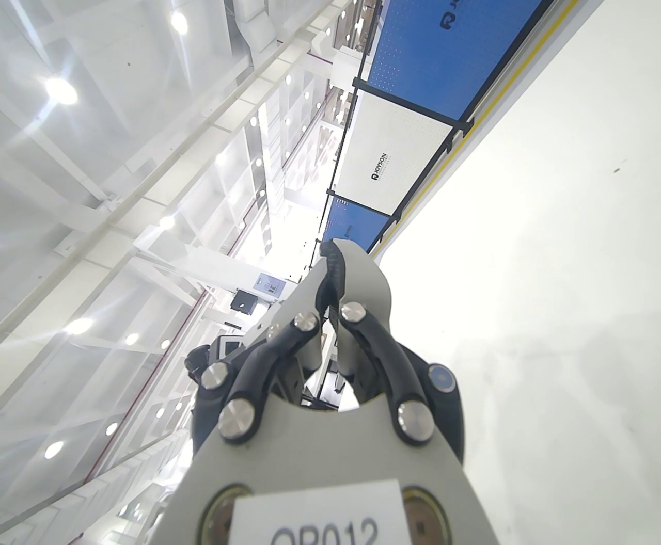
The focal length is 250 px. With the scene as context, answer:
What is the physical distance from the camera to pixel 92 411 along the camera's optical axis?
5993 millimetres

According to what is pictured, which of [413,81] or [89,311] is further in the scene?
[89,311]

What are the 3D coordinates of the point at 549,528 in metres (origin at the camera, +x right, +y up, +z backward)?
(0.115, -0.145, -0.123)

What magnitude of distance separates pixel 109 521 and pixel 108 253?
7.366 metres

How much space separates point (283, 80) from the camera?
7.854m

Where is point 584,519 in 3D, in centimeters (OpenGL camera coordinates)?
(12.2, -12.8, -11.1)

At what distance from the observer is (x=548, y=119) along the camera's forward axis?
0.795ft

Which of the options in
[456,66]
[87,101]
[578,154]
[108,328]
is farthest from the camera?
[108,328]

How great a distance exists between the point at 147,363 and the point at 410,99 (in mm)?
9602

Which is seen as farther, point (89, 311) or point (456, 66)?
point (89, 311)

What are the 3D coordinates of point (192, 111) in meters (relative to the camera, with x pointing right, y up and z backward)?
(-4.006, 4.175, -6.449)

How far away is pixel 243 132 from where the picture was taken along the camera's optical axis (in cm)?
737.2

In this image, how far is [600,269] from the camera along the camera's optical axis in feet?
0.488

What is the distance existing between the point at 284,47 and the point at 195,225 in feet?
22.801

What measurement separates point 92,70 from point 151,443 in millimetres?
10299

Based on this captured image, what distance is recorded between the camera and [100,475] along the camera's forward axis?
6.106 meters

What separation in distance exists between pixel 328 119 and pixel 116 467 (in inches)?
525.82

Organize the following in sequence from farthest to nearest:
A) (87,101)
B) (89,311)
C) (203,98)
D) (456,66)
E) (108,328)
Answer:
(203,98)
(108,328)
(89,311)
(87,101)
(456,66)

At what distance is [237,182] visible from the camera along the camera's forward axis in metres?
7.830

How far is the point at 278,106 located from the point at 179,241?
19.207 ft

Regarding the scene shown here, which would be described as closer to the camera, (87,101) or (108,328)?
(87,101)

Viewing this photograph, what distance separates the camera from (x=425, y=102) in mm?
2045

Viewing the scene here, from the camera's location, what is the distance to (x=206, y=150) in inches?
253.47
